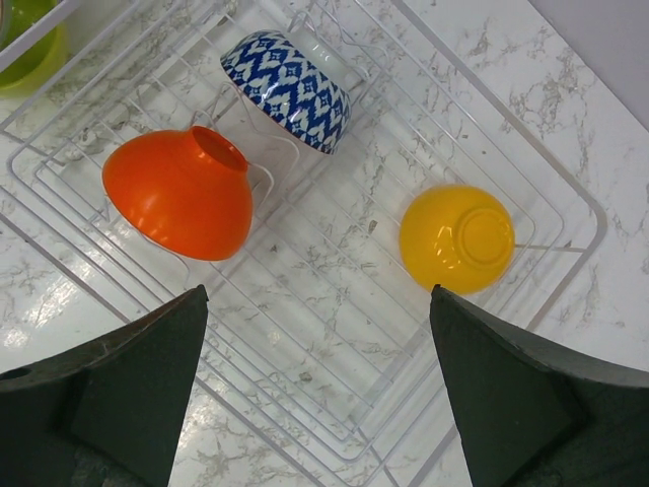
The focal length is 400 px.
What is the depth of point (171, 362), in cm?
11.5
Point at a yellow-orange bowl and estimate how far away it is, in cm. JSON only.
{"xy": [456, 235], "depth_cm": 33.5}
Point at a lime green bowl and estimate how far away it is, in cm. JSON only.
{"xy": [25, 75], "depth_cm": 30.4}
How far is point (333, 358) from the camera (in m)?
0.39
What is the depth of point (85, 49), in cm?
35.0
